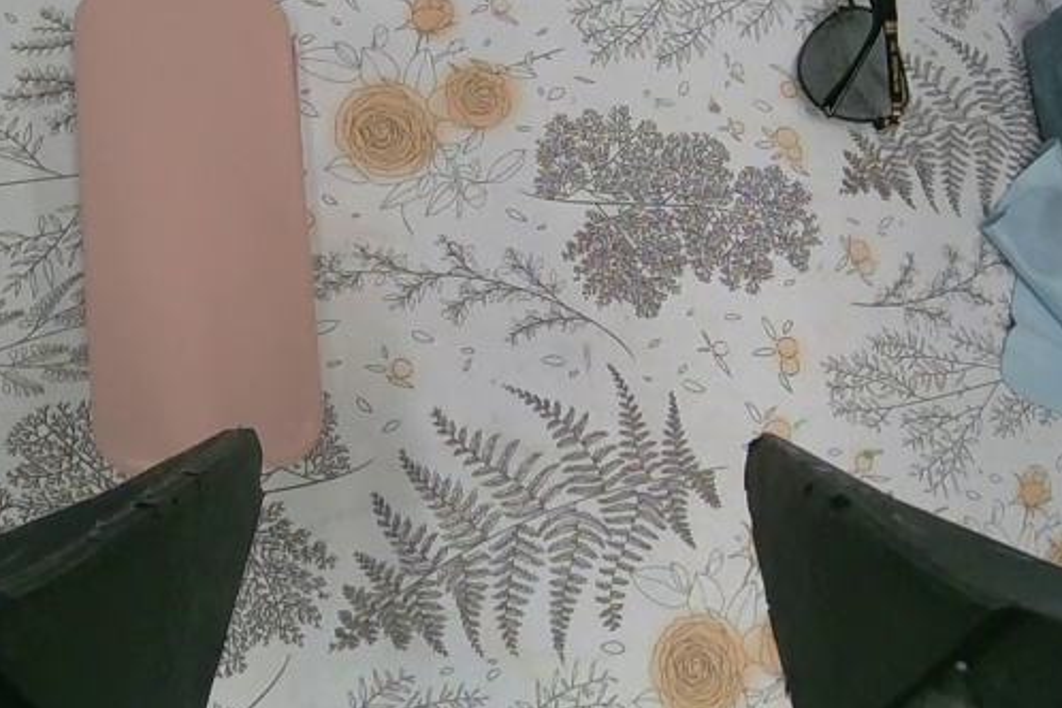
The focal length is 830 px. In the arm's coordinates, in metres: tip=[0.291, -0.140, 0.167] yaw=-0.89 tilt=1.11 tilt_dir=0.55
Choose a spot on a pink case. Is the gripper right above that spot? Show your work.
Pink case: pixel (197, 220)
Where the gripper would land: (384, 492)
Gap right in the image ≈ -0.068 m
Gap up in the image ≈ 0.082 m
Image right, in the arm's axes = (cos(yaw), sin(yaw)) = (cos(-0.89), sin(-0.89)) = (0.629, -0.777)
Image up, in the arm's axes = (-sin(yaw), cos(yaw)) = (0.777, 0.629)
Move = gap right × image right + gap up × image up = -0.068 × (0.629, -0.777) + 0.082 × (0.777, 0.629) = (0.021, 0.104) m
Goal = tip + move = (0.291, -0.140) + (0.021, 0.104) = (0.312, -0.036) m
Length of the move = √(0.021² + 0.104²) = 0.106 m
Lined up (within 0.02 m)? 0.106 ≥ 0.02, so no
